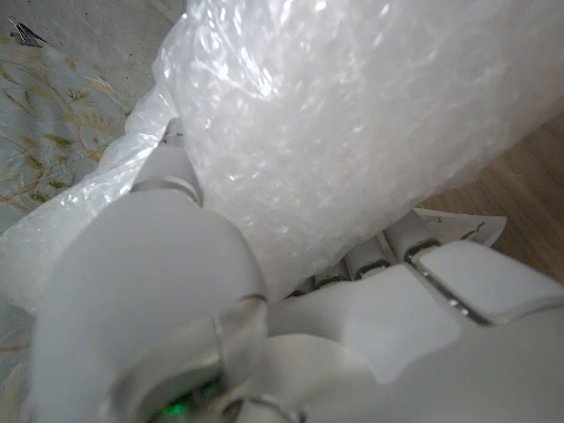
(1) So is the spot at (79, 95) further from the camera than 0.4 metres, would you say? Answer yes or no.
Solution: yes
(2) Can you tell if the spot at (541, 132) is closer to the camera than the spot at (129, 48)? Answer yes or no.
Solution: yes
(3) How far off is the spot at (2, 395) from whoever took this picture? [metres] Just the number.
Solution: 0.319
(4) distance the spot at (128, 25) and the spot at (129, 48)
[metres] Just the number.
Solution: 0.061
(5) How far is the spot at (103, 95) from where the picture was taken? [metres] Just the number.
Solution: 0.794
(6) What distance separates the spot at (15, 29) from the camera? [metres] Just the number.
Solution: 0.758
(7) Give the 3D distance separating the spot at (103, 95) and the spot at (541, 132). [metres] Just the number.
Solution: 0.967
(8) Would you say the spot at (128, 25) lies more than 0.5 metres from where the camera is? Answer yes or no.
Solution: yes
